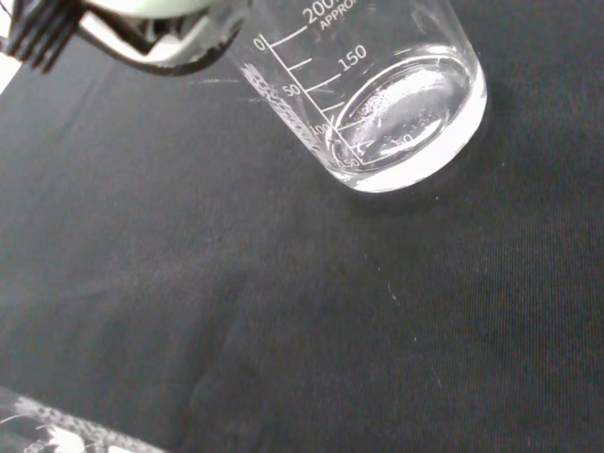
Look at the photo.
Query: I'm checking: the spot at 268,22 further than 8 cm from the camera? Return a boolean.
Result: true
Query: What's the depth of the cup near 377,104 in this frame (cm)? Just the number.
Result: 18.1
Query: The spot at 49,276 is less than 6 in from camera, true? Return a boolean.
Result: false
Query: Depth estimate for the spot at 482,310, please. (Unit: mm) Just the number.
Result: 159
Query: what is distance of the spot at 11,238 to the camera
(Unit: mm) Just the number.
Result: 386
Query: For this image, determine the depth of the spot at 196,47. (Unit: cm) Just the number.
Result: 15.1
